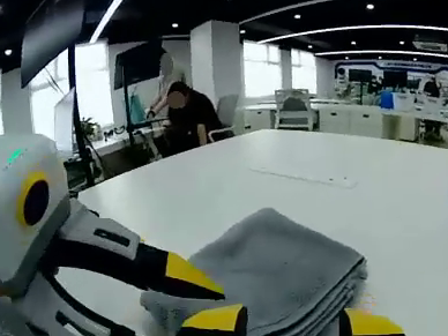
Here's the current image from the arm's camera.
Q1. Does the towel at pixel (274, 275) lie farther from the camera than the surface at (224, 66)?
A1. no

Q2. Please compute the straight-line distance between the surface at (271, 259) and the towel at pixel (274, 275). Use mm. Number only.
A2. 22

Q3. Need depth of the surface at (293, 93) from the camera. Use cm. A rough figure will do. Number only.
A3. 281

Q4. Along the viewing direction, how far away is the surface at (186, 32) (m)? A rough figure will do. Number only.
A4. 4.41

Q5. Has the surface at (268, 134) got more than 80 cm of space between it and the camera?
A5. yes

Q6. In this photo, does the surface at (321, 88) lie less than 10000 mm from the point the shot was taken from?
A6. yes

